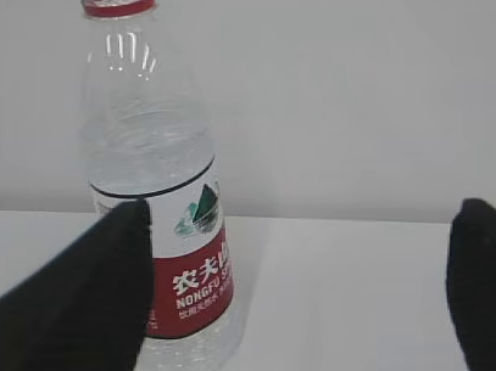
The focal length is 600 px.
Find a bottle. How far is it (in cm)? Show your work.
Location: (145, 139)
Edge pixels: (89, 183), (215, 161)
Size in the image = √((215 − 89)² + (183 − 161)²) = 128 px
Real size ≈ 6.0 cm
Depth = focal length × real size / size in the image = 600 × 6.0 / 128 = 28.1 cm
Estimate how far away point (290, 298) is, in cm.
38.3
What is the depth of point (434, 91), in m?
0.413
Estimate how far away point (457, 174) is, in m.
0.438
